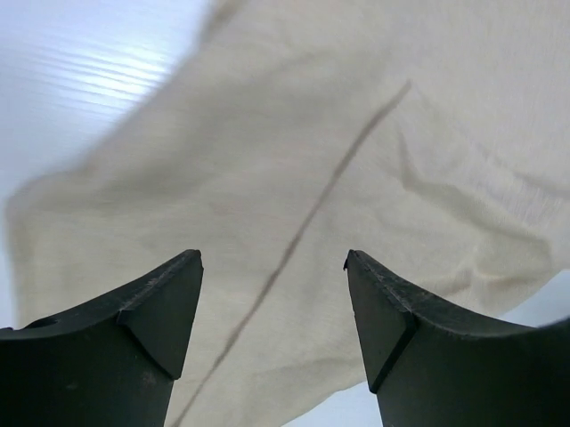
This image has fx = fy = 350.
please estimate depth for the surface at (185, 406)
A rough figure will do.
=> 268 millimeters
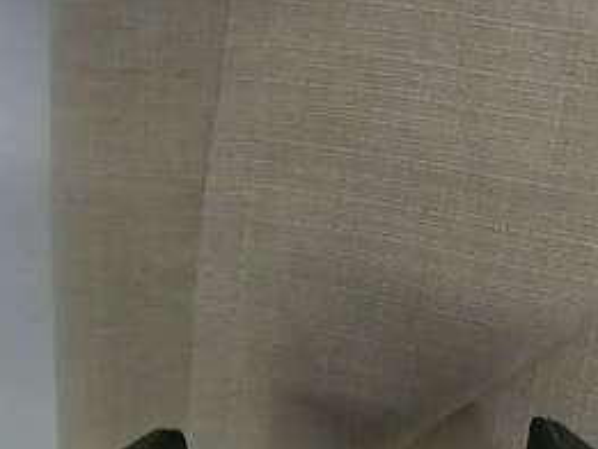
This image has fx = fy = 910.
please estimate depth for the surface at (85, 67)
A rough figure will do.
=> 179 millimeters
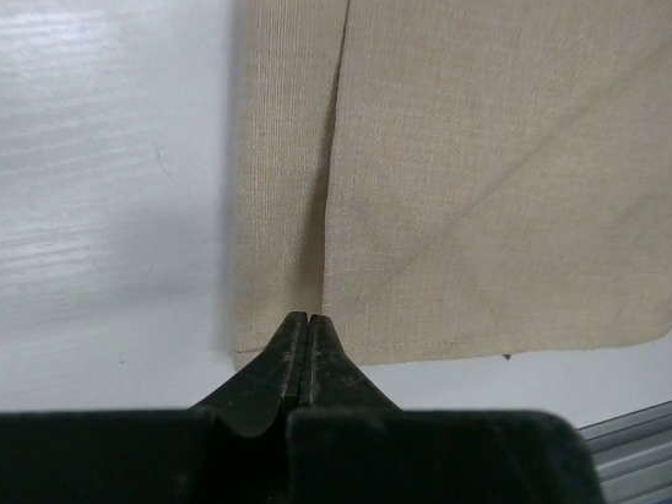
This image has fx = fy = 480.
please estimate depth for the surface at (612, 25)
A rough figure will do.
=> 180 millimeters
